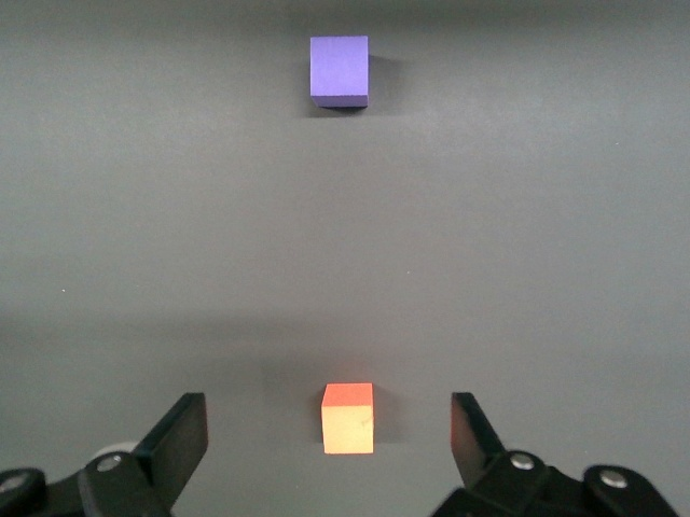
the purple block seen at (339, 56), width
Report lengths in cm. Digits only. Answer: 6.2
Looking at this photo, what's the depth of the orange block seen at (348, 403)? Report lengths in cm. Digits only. Answer: 51.5
will need to grip the orange block seen at (348, 403), how wide is it
Report lengths in cm. Digits only. Answer: 6.3
